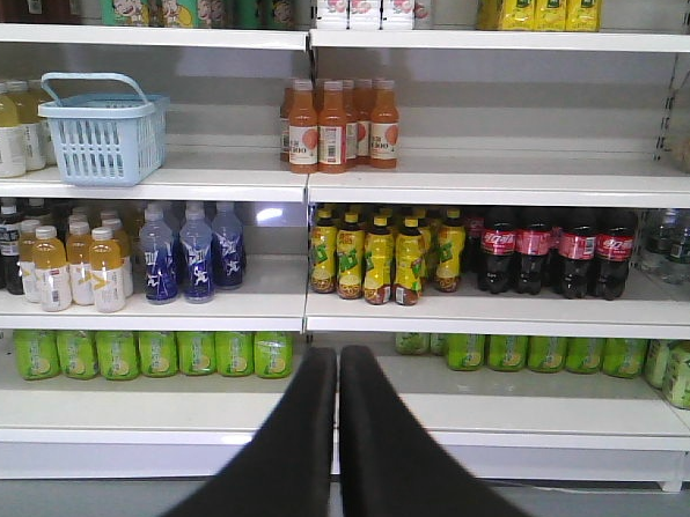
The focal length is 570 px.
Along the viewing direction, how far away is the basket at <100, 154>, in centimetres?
About 97.3 cm.

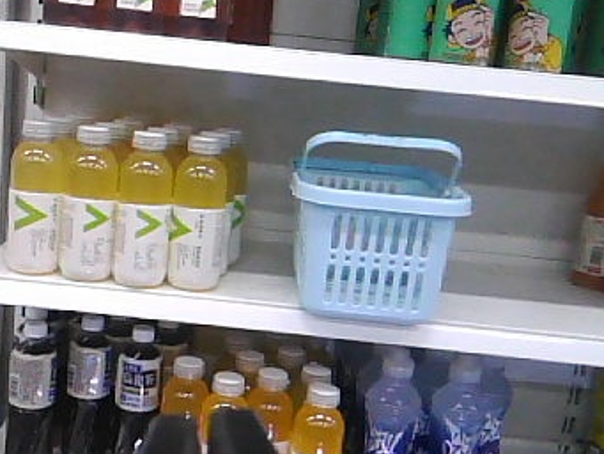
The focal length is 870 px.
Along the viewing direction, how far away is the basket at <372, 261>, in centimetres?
About 98.1 cm.

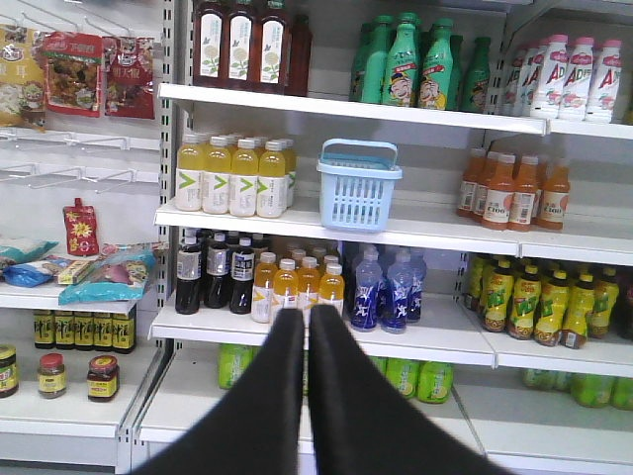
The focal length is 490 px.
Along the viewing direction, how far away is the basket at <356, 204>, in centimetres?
About 111.5 cm.

